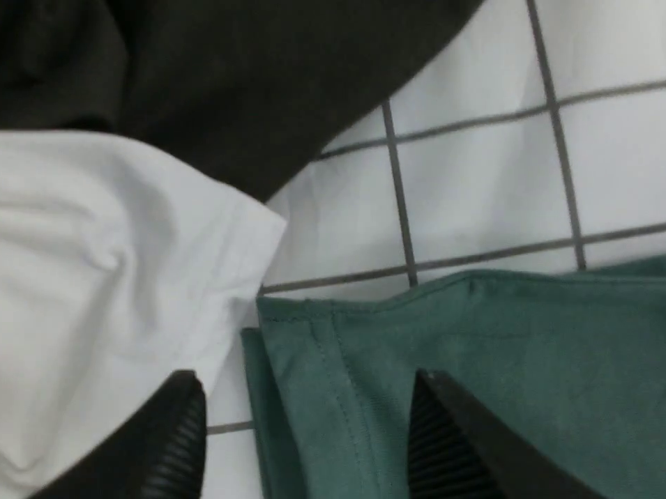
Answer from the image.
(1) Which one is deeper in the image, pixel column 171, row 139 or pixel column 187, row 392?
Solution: Pixel column 171, row 139
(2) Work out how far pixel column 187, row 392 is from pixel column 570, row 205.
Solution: ~12.9 cm
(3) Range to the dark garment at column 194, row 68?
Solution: ~16.6 cm
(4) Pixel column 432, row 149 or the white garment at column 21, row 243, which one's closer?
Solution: The white garment at column 21, row 243
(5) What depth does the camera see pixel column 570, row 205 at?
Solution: ~18.5 cm
